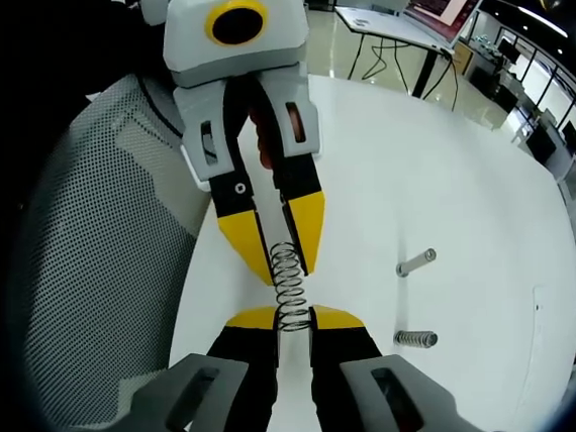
[request] For this image, determine the depth of the spot at pixel (x=106, y=254). Round it.
[reply] 15 cm
[request] Check: the spot at pixel (x=188, y=339) nearer than 39 cm to camera?
[reply] yep
[request] Quick one: depth of the spot at pixel (x=255, y=317)? Round it.
[reply] 9 cm
[request] Kindly provide the distance between the spot at pixel (x=413, y=182) and the spot at pixel (x=226, y=379). Round it.
[reply] 31 cm
[request] What's the z-distance of the spot at pixel (x=301, y=125) from the camera? Round it.
[reply] 11 cm
